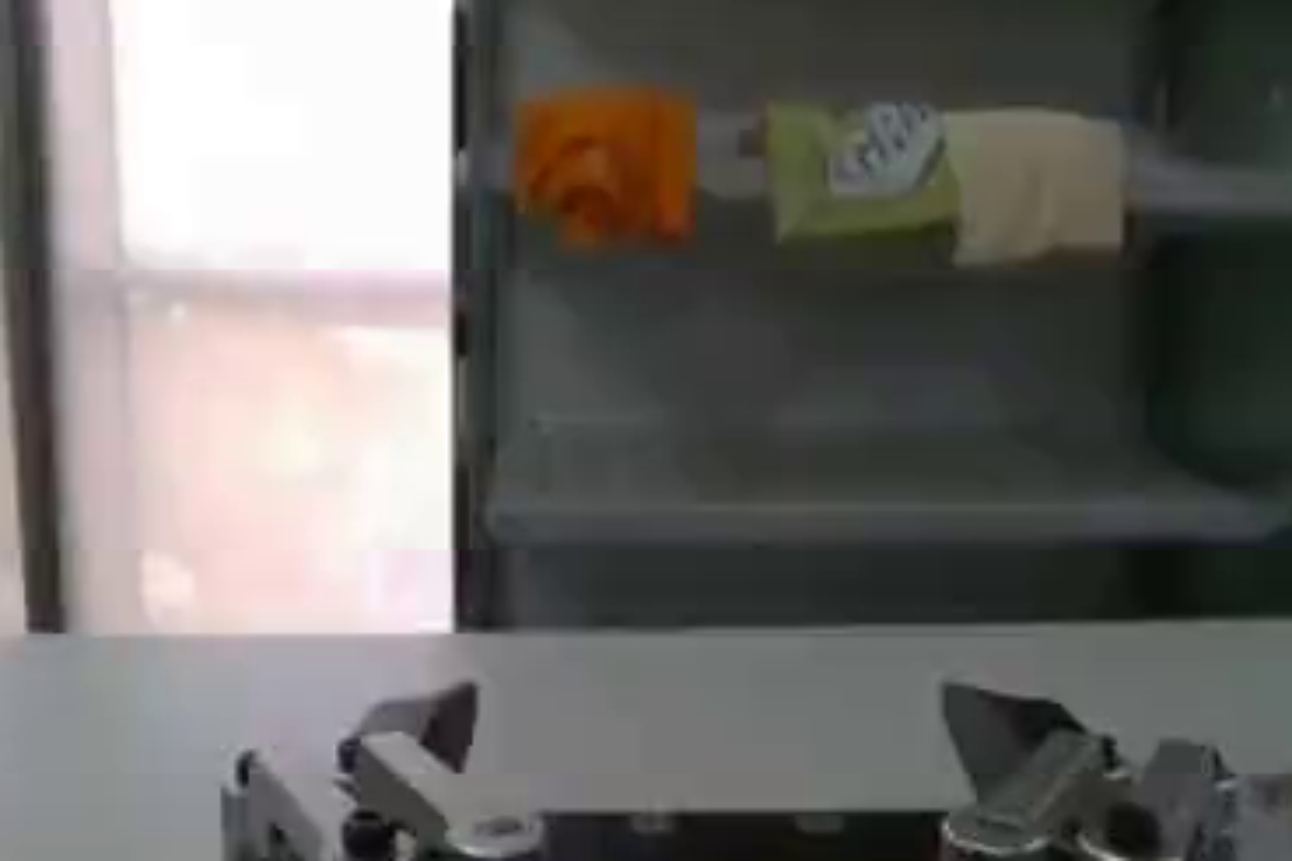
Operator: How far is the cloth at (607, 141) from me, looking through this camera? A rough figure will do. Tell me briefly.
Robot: About 1.16 m.
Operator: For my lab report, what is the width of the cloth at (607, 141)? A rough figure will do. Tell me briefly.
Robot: Around 0.18 m, I'd say.
